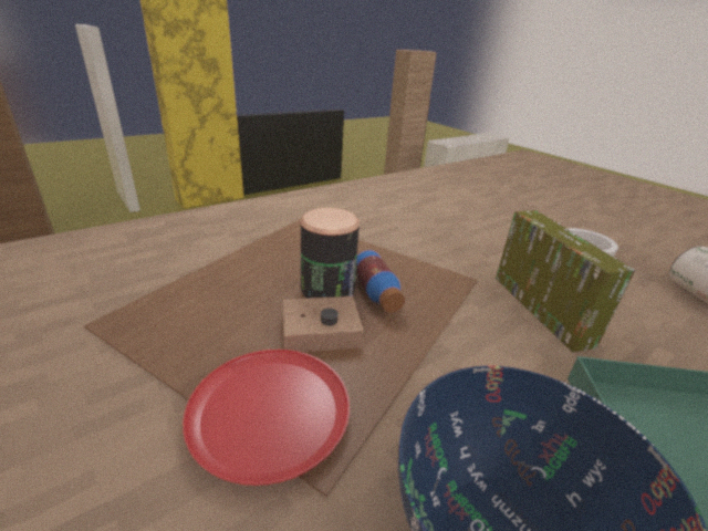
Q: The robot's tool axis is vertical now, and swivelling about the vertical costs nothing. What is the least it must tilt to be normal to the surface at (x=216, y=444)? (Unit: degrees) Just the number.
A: 0
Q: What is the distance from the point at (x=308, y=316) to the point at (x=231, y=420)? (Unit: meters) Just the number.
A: 0.140
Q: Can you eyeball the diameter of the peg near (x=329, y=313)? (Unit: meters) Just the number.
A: 0.020
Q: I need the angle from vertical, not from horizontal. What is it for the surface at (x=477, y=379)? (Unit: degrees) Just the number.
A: 6
